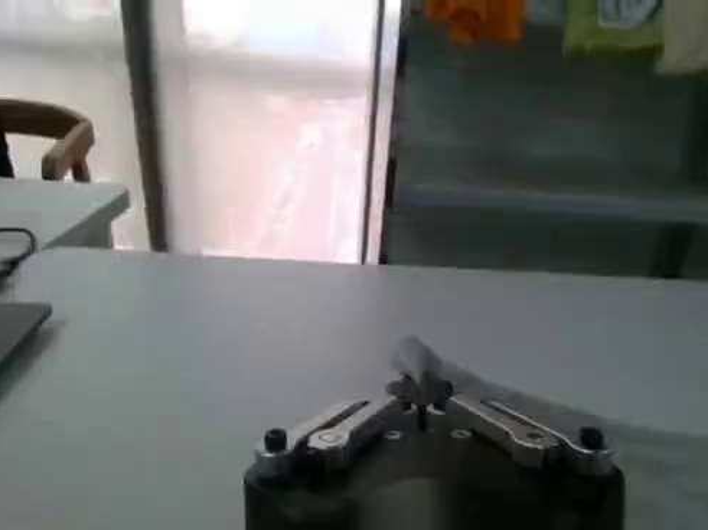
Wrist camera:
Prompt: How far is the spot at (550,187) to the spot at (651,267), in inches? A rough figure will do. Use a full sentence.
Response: Between the spot at (550,187) and the spot at (651,267), the distance is 26 in.

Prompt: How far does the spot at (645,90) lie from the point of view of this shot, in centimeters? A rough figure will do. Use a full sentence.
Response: Seen from the camera, the spot at (645,90) lies at a depth of 125 cm.

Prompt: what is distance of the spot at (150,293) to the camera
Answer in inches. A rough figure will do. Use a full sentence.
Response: The depth of the spot at (150,293) is 15 in.

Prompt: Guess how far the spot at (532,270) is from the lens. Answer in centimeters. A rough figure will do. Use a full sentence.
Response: The range from the camera to the spot at (532,270) is 142 cm.

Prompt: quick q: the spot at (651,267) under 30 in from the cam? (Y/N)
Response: N

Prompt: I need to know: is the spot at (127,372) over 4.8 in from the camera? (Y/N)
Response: Y

